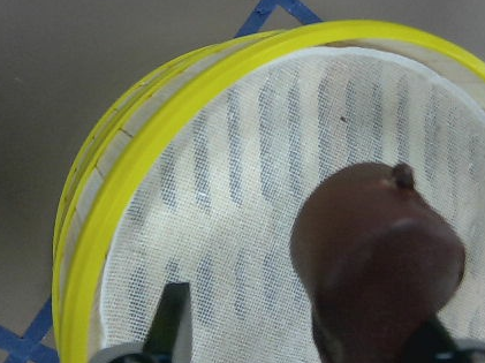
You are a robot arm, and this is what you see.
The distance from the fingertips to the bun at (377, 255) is 4.6cm.
